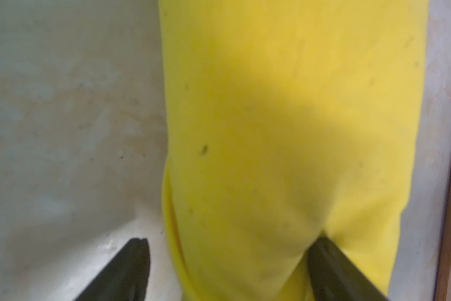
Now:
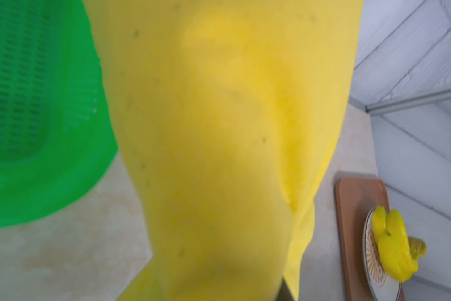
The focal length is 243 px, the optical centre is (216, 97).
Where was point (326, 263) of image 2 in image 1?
[433, 174]
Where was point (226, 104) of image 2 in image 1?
moved
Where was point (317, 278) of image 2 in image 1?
[421, 192]
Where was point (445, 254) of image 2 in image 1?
out of view
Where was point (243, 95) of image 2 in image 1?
moved
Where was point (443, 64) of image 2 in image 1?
out of view
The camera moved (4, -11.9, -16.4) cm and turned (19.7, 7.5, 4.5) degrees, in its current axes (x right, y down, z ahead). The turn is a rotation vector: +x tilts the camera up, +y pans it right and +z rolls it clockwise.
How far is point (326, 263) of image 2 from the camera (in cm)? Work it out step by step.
In image 1: (433, 174)
Lens distortion: small, but non-square pixels can throw off triangulation
Depth by eye ~ 46.8 cm
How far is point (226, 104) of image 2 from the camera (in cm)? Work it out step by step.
In image 1: it moved, so can't triangulate
Depth by eye ~ 5.8 cm
